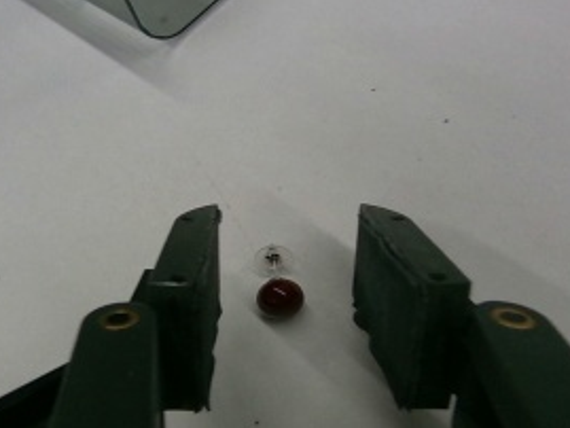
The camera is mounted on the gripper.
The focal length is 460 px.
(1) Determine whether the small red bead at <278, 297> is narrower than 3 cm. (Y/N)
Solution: Y
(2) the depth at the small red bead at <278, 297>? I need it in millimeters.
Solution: The estimated depth of the small red bead at <278, 297> from the camera is 110 mm.
